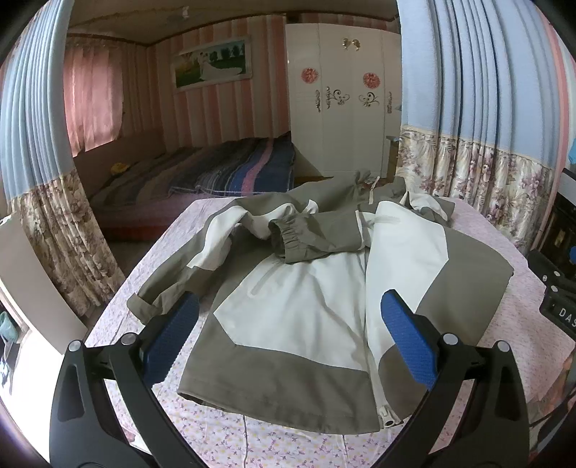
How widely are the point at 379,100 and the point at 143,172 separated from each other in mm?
2900

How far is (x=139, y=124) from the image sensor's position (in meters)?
2.512

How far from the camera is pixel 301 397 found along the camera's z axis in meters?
0.169

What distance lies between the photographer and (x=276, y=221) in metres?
0.430

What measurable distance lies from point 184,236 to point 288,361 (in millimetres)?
444

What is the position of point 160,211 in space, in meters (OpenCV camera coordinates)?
(-1.011, -0.155, 1.552)

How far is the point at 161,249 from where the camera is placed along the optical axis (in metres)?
0.490

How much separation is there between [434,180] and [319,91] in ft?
7.149

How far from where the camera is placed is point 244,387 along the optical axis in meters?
0.172

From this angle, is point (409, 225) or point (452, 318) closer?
point (452, 318)

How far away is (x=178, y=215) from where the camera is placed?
61.76 inches

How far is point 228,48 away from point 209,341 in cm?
359.5

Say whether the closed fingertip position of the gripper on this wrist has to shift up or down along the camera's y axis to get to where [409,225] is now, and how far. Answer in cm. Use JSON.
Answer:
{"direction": "up", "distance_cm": 4.3}

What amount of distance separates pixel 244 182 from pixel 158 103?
2831 millimetres

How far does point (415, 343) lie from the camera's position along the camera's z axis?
0.070 meters

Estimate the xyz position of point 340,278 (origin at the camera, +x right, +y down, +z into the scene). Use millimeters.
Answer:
(85, 78, 351)

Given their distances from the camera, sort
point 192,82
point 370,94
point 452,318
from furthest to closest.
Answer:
point 192,82
point 370,94
point 452,318

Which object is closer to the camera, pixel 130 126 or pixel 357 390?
pixel 357 390

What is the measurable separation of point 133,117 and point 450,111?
3.599 metres

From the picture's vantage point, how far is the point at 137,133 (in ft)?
8.217

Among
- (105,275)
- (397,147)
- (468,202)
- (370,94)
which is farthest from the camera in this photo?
(370,94)

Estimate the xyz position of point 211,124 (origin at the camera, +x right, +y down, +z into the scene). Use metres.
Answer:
(-1.185, -1.657, 3.018)

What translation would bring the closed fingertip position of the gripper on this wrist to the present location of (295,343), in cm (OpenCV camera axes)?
(0.9, 9.2, 9.9)

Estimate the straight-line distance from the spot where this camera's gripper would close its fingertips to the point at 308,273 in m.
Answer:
0.245

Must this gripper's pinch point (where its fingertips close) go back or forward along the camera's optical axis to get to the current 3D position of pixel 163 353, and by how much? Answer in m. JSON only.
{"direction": "back", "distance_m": 0.062}

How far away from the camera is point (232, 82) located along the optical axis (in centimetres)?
266.3

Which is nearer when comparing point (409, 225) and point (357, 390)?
point (357, 390)
